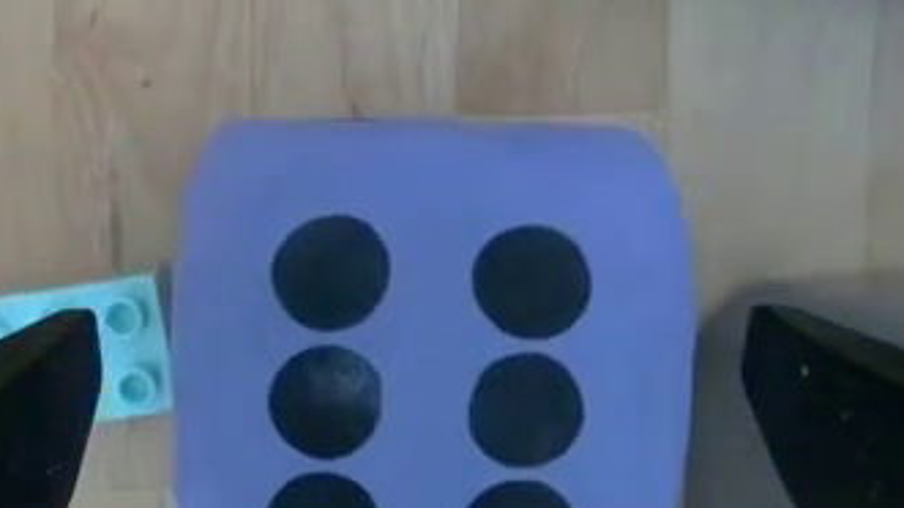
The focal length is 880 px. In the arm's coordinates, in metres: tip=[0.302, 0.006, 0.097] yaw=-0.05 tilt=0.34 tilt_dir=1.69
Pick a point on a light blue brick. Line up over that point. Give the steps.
Light blue brick: at (132, 353)
Where the gripper would land: (414, 317)
Error right in the picture: about -0.061 m
Error up in the picture: about -0.020 m
Picture right, in the arm's axes = (cos(yaw), sin(yaw)) = (cos(-0.05), sin(-0.05)) = (0.999, -0.050)
Picture up, in the arm's axes = (-sin(yaw), cos(yaw)) = (0.050, 0.999)
Move = error right * picture right + error up * picture up = -0.061 * (0.999, -0.050) + (-0.020) * (0.050, 0.999) = (-0.062, -0.017) m
Goal = tip + move = (0.302, 0.006) + (-0.062, -0.017) = (0.240, -0.011) m
Distance to move = sqrt((-0.062)^2 + (-0.017)^2) = 0.064 m
Already lined up (within 0.02 m)? 0.064 >= 0.02, so no
